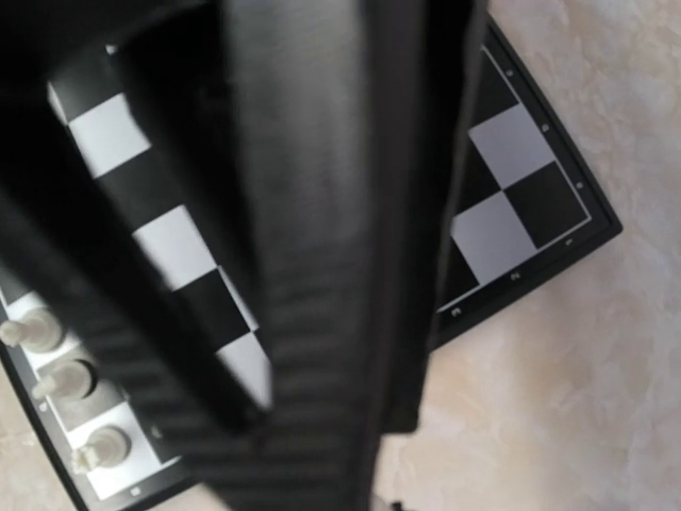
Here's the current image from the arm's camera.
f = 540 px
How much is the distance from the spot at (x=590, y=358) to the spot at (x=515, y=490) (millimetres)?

73 millimetres

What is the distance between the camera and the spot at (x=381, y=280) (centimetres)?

4.4 centimetres

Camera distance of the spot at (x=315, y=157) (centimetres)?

3.9 centimetres

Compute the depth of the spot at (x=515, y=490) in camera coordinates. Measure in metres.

0.239 metres

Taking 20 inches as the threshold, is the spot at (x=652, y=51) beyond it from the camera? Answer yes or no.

No

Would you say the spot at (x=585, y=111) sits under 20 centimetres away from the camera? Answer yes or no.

No

